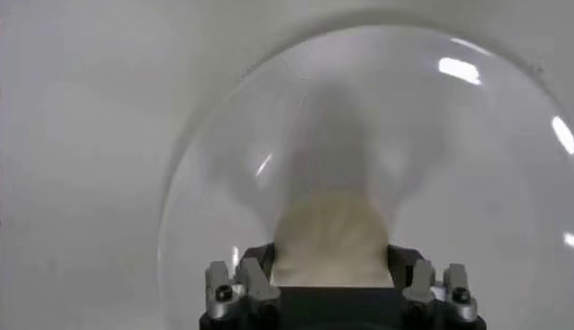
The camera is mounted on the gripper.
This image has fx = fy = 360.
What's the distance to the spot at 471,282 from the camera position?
25.9 centimeters
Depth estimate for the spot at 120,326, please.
26.7 centimeters
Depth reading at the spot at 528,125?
25.6 centimeters
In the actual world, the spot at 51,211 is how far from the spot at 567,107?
39.7 centimeters
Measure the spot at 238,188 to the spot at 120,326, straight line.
13.3 centimeters
